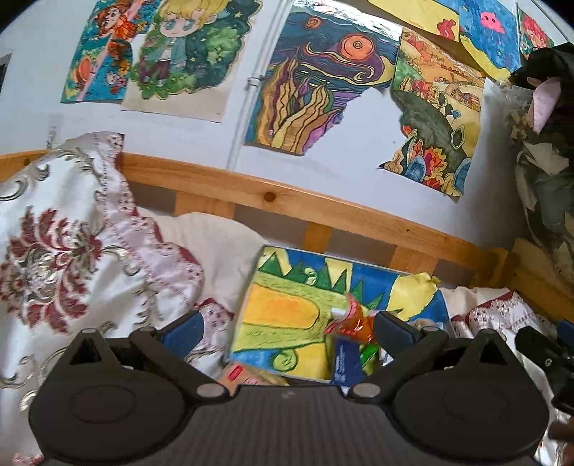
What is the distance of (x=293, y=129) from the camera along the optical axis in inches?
19.47

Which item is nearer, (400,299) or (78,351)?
(78,351)

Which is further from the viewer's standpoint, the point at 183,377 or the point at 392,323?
the point at 392,323

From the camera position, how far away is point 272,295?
42.6 cm

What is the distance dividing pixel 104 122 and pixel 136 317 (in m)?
0.498

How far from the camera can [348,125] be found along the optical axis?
495 mm

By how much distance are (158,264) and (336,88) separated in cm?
46.5

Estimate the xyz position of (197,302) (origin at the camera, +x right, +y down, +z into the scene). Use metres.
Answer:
(-0.137, 0.079, 0.378)

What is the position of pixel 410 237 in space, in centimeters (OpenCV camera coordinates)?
(24.7, -2.4, 50.3)

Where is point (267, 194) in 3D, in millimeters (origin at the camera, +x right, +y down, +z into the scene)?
(-38, -100, 472)

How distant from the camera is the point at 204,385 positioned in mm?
60

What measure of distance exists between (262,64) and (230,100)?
0.101 m

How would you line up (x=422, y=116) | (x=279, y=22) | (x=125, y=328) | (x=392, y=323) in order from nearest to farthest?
(x=392, y=323)
(x=125, y=328)
(x=279, y=22)
(x=422, y=116)

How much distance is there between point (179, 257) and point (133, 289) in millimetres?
93

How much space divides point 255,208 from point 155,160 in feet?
0.724

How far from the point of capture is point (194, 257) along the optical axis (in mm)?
396

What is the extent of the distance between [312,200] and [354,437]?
454mm

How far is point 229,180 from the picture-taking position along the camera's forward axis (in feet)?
1.518

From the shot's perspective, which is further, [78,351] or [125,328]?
[125,328]

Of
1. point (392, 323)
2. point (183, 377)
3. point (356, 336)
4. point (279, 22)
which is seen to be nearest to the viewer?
point (183, 377)

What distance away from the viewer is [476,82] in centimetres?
44.4

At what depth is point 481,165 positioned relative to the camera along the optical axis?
51.4 centimetres

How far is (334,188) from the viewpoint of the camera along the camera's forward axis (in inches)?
21.17
